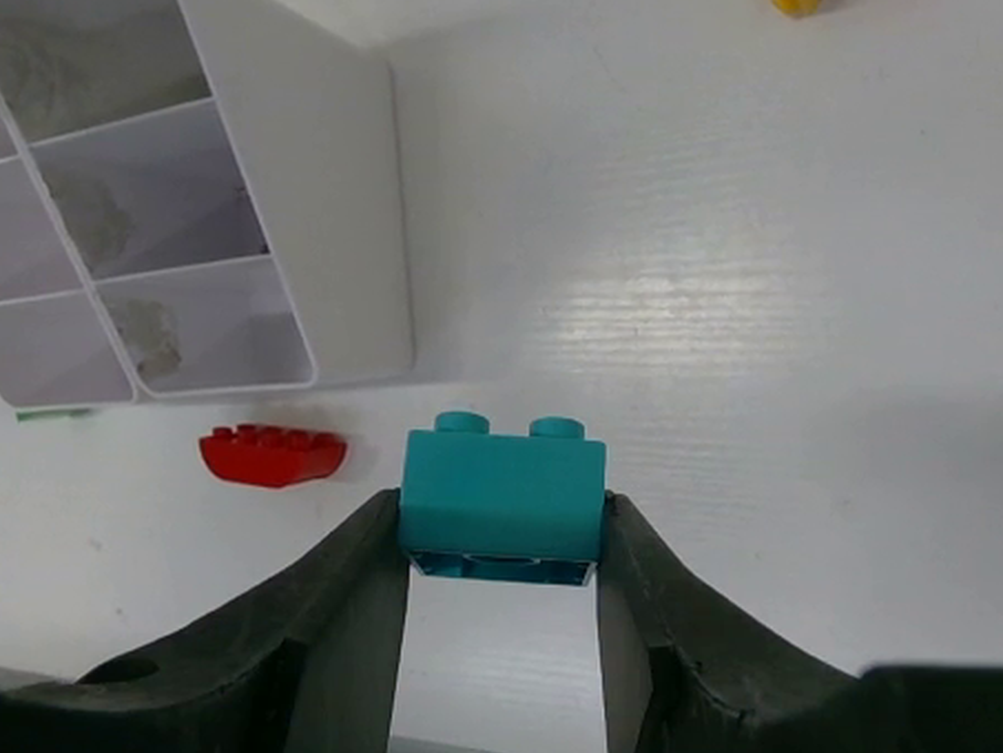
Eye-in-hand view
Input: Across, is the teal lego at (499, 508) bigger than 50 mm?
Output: no
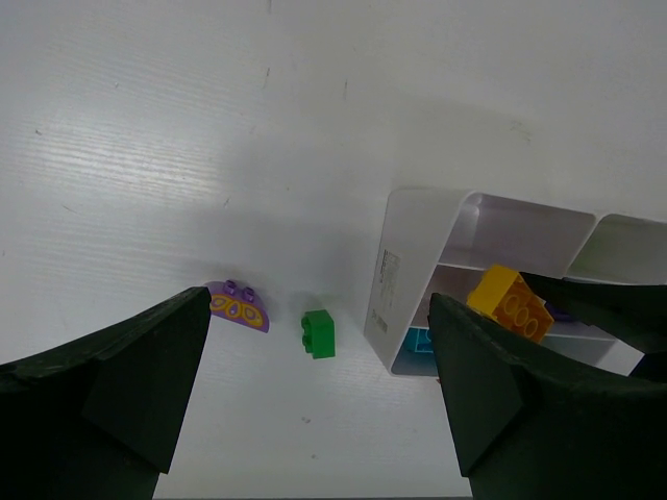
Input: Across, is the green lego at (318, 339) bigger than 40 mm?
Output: no
